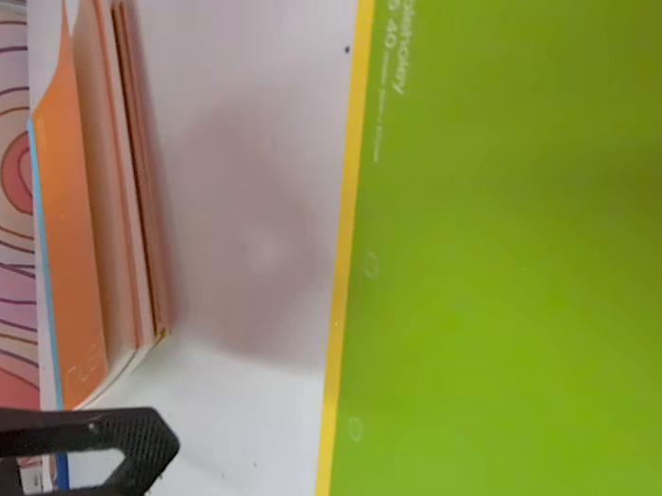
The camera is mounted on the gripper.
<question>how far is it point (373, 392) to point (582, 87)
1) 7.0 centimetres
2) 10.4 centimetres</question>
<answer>2</answer>
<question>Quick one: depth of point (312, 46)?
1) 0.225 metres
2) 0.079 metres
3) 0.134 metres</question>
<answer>1</answer>
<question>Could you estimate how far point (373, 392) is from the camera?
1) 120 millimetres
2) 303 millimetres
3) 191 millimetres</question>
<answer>3</answer>
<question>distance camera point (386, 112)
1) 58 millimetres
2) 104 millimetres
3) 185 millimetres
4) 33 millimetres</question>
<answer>3</answer>
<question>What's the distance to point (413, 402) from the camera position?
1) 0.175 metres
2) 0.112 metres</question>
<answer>1</answer>
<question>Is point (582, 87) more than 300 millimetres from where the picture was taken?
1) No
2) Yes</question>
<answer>1</answer>
